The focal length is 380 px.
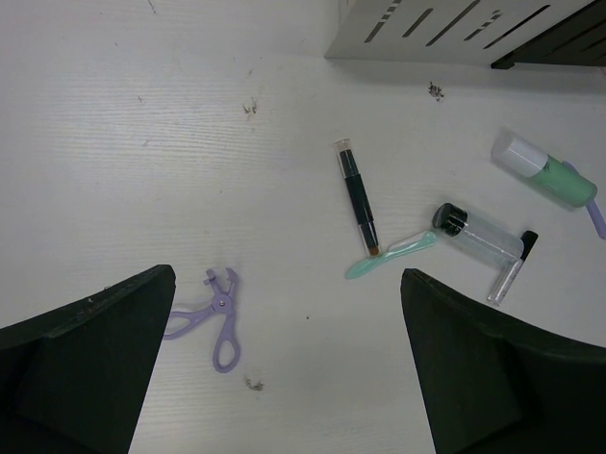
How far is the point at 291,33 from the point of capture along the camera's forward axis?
37.5 cm

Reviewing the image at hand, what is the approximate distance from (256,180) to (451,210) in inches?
7.67

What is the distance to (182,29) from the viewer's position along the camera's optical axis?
356 mm

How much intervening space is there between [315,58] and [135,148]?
19.7cm

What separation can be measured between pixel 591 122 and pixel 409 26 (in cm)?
27.3

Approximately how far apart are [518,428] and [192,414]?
351 millimetres

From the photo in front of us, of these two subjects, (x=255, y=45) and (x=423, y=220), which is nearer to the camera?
(x=255, y=45)

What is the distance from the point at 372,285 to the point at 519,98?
26.7cm

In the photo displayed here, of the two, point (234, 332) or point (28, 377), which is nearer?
point (28, 377)

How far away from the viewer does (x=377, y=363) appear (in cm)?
38.7

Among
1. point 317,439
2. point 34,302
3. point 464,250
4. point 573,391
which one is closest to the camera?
point 573,391

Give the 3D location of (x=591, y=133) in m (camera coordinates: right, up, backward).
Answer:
(0.334, 0.109, -0.435)

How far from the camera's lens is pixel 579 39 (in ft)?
1.15

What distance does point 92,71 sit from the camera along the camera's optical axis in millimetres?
342

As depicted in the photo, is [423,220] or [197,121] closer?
[197,121]

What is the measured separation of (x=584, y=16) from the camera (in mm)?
315

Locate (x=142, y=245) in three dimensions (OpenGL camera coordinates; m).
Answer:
(-0.149, -0.018, -0.348)

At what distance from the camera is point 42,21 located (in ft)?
1.10

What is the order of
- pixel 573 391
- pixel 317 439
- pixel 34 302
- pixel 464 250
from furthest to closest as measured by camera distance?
pixel 464 250
pixel 317 439
pixel 34 302
pixel 573 391

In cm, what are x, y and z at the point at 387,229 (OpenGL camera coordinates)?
(8.7, -0.3, -39.1)

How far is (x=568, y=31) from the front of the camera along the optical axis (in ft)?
1.10

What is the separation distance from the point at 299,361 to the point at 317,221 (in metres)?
0.14

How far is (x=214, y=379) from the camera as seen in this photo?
35.9 cm
